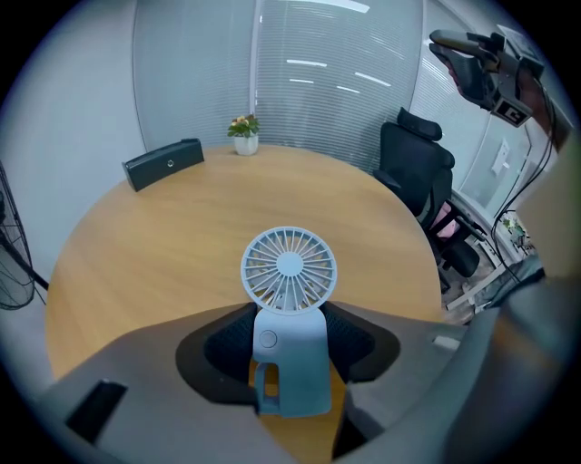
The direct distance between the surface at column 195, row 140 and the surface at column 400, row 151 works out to 41 in.
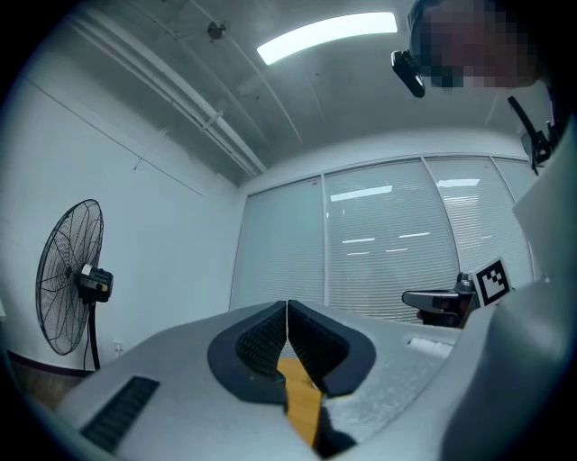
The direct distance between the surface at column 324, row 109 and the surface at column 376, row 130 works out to 39 in.
